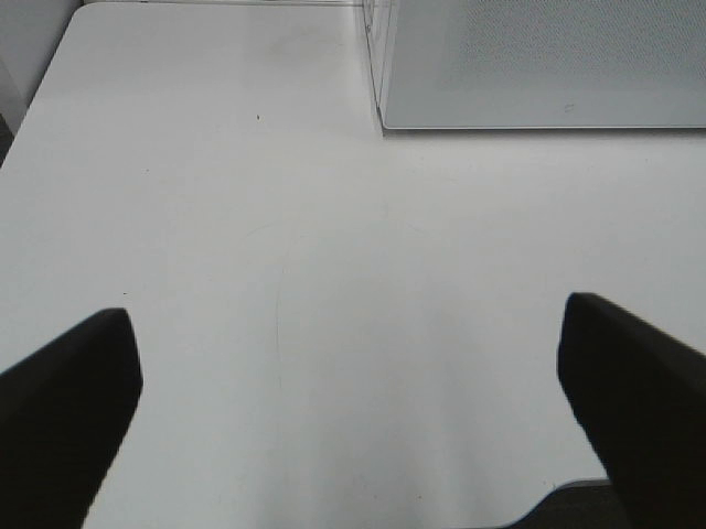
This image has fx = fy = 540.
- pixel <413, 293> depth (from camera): 0.42 m.
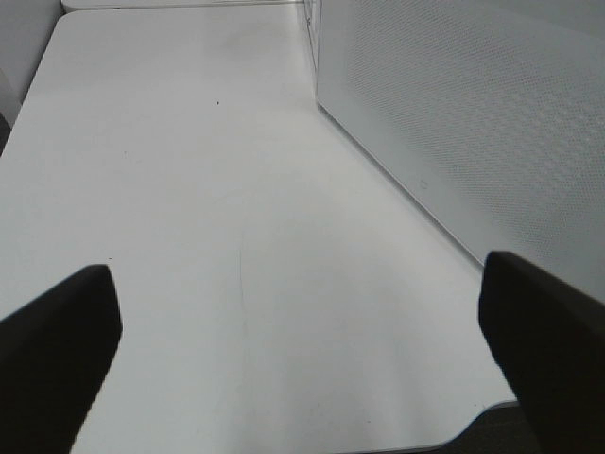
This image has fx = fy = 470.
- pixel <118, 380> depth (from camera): 0.34 m.
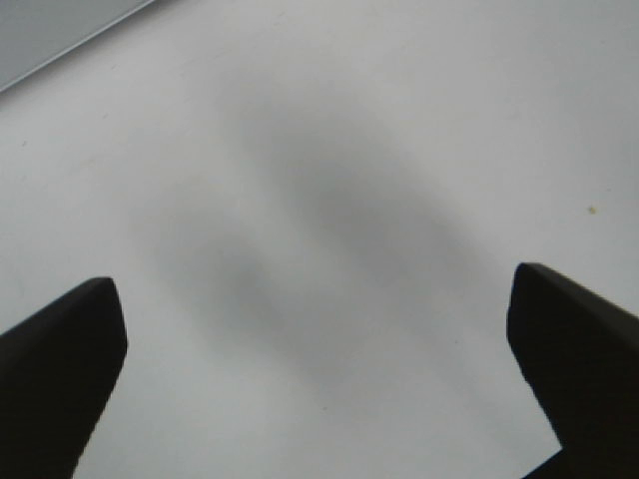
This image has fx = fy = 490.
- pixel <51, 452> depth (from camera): 0.09 m.
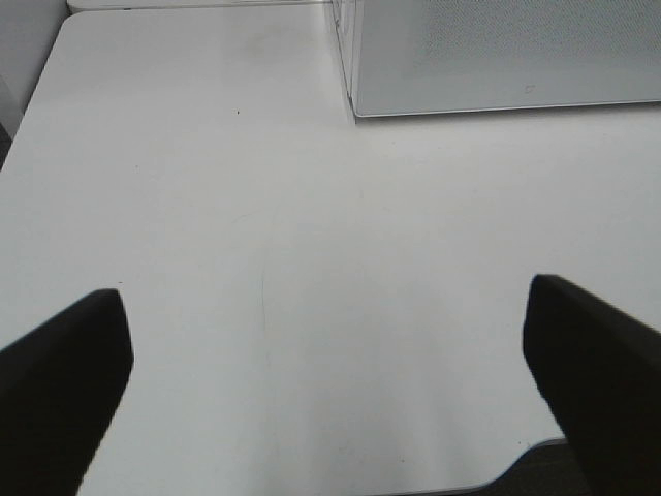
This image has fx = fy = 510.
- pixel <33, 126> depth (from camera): 0.54 m.
